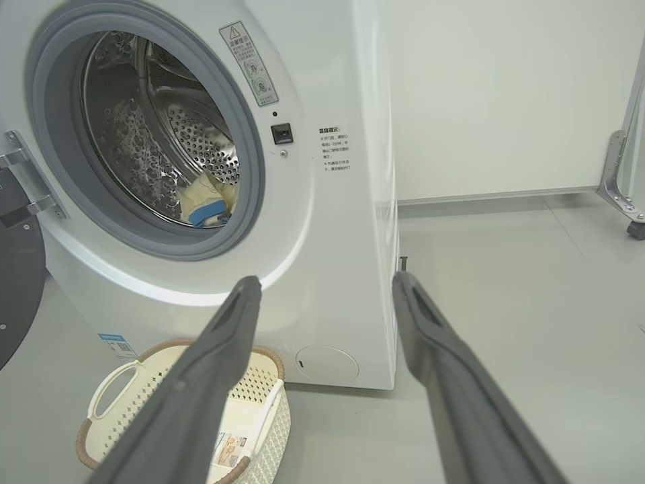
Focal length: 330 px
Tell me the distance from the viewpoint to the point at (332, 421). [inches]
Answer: 22 inches
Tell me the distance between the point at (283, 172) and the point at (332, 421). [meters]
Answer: 0.43 meters
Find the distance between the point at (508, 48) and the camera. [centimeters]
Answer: 77 centimeters
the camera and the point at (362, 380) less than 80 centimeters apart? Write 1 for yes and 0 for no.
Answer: 1
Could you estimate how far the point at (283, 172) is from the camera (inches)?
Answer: 16 inches
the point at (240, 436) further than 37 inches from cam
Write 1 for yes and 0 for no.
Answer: 0
